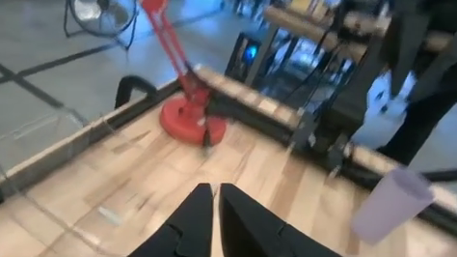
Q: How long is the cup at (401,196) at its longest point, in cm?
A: 14.8 centimetres.
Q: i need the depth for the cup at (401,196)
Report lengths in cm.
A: 49.4 centimetres.
